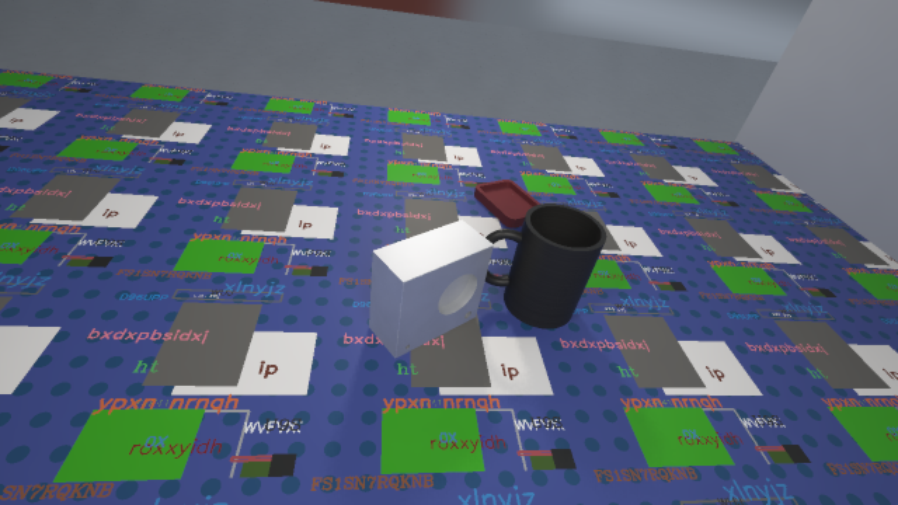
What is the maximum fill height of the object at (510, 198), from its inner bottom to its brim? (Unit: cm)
0.8 cm
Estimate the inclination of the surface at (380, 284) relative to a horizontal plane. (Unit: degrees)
90 degrees
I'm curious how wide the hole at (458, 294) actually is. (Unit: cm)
4.4 cm
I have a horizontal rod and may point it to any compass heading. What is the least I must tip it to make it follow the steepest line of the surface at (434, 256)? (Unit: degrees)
0 degrees
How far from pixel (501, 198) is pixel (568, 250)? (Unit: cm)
24.7 cm
